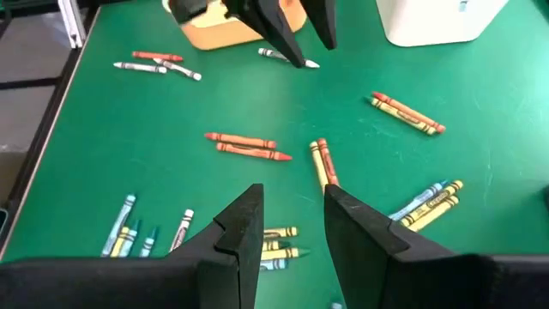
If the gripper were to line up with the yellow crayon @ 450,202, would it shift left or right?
right
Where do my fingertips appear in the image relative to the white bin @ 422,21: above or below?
below
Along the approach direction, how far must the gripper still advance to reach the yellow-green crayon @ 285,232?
14.0 cm
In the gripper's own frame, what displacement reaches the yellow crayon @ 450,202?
right: 16.6 cm; down: 8.8 cm; forward: 14.4 cm
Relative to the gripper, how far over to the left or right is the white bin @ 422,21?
right: 17.6 cm
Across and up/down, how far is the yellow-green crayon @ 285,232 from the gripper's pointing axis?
right: 0.2 cm; down: 12.0 cm
